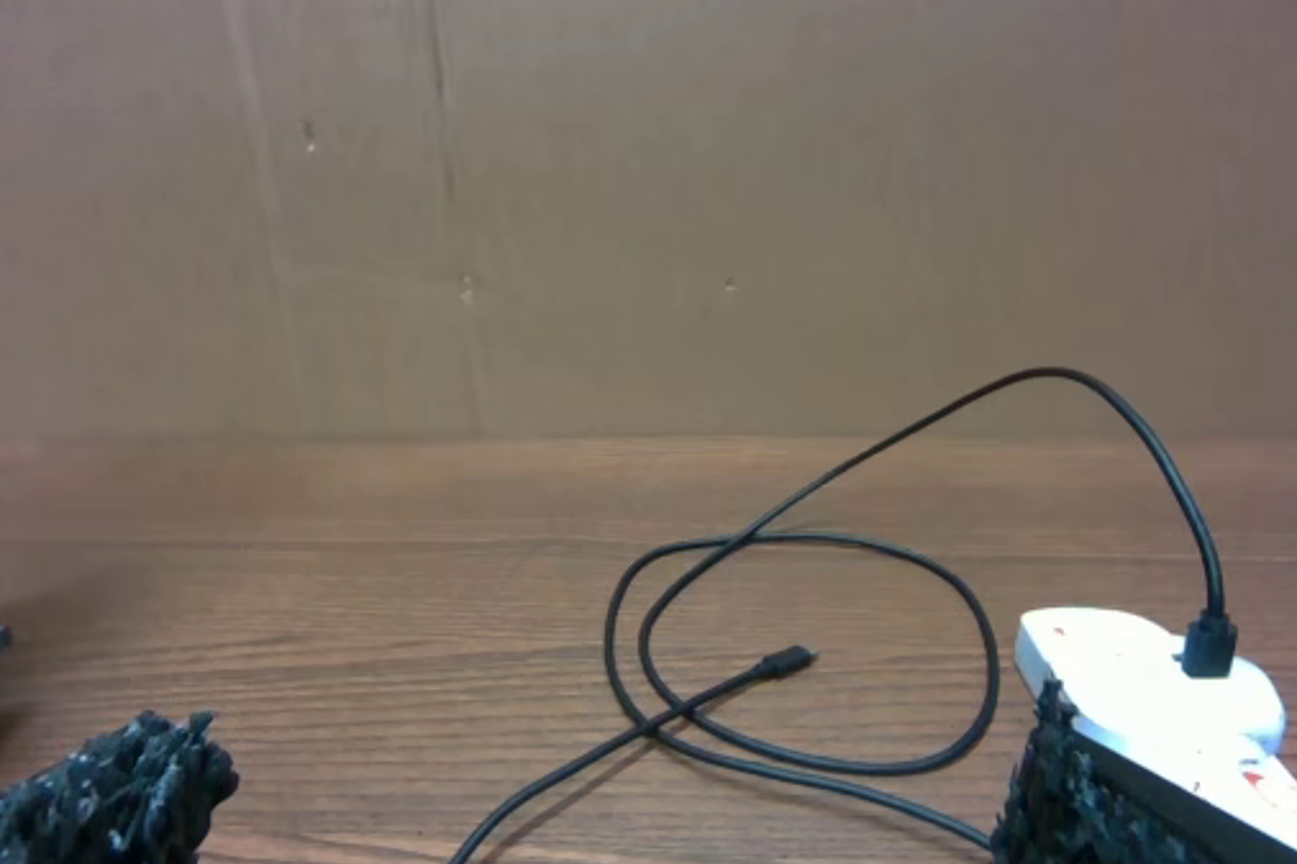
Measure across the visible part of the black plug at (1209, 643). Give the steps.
Physical span ≈ 2.3 cm
Edge pixels: (1204, 676), (1215, 612)
Span in pixels = √((1215 − 1204)² + (676 − 612)²) = 65 px
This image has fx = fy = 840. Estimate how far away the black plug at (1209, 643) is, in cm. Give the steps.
Distance = focal length × physical span ÷ span in pixels = 840 × 2.3 ÷ 65 = 29.7 cm
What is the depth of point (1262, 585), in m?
0.43
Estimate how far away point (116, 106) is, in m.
0.58
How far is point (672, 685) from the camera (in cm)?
37.9
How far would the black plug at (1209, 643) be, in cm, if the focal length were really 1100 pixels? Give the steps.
Distance = focal length × physical span ÷ span in pixels = 1100 × 2.3 ÷ 65 = 38.9 cm
